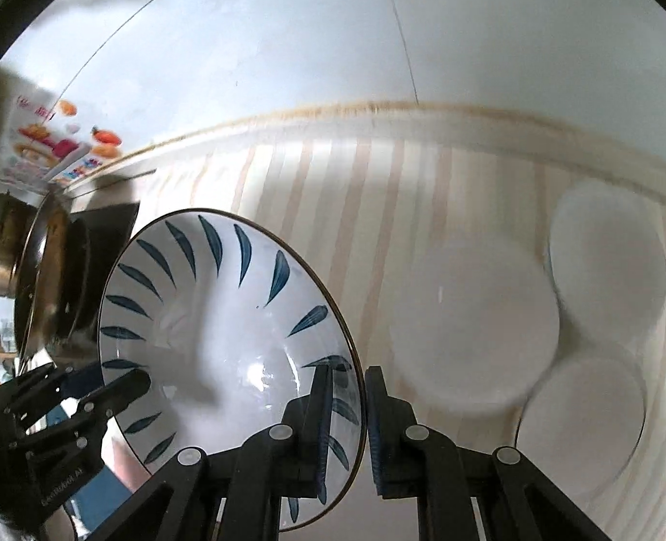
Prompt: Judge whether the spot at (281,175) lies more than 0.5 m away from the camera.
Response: no

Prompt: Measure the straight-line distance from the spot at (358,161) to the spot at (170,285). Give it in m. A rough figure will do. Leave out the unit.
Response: 0.21

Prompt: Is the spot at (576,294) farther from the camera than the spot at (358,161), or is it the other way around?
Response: spot at (358,161)

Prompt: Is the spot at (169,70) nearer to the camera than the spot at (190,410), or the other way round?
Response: spot at (190,410)

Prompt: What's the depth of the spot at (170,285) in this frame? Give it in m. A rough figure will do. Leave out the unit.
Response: 0.17

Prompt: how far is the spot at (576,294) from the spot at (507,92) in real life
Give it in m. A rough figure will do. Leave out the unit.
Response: 0.18

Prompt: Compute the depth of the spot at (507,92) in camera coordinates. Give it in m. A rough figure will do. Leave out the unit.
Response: 0.17

